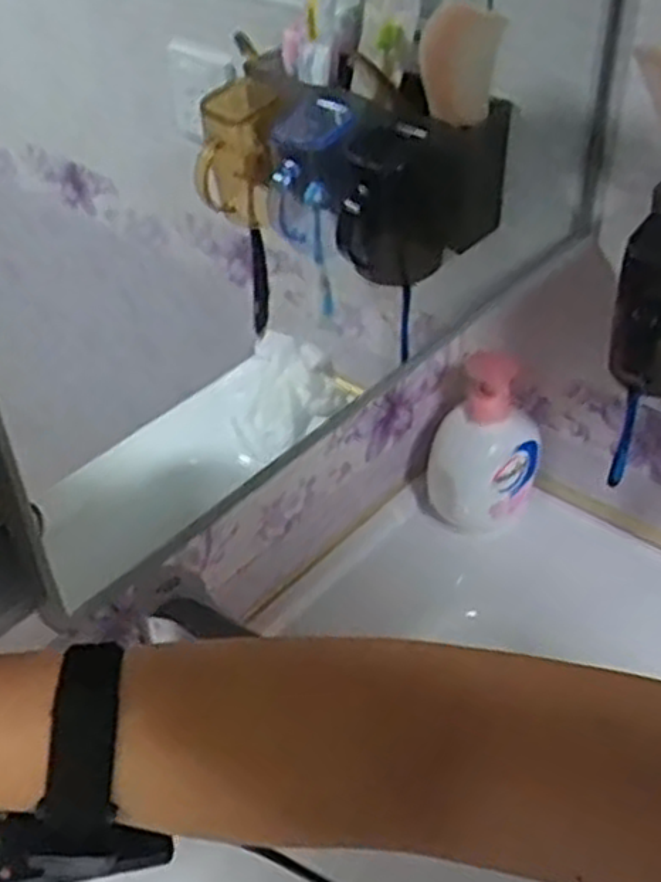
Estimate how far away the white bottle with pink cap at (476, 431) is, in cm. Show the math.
Opposite edges: (517, 361), (447, 525)
True span: about 15.8 cm
Span in the image = sqrt((517 - 447)^2 + (525 - 361)^2) = 178 px
Focal length: about 970 px
Depth = focal length * true span / span in the image = 970 * 15.8 / 178 = 86.1 cm
